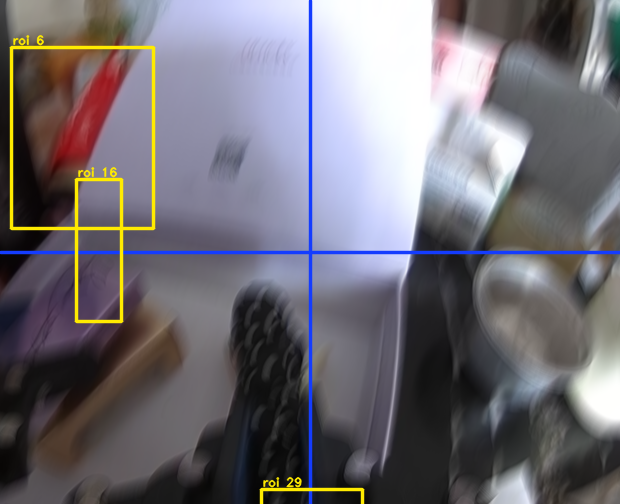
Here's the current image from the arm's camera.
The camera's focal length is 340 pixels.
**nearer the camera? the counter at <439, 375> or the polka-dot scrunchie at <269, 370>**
The polka-dot scrunchie

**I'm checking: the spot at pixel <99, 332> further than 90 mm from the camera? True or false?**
True

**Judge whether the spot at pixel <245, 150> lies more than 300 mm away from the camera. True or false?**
False

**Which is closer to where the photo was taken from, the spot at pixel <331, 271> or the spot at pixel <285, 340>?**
The spot at pixel <285, 340>

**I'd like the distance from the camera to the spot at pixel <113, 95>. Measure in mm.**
225 mm

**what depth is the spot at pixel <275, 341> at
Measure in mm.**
124 mm

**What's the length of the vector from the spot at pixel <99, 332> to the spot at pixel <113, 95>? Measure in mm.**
201 mm

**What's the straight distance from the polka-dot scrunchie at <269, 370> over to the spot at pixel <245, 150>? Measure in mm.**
134 mm

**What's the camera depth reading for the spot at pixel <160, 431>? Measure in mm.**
152 mm

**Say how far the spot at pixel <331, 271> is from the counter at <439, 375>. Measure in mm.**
99 mm

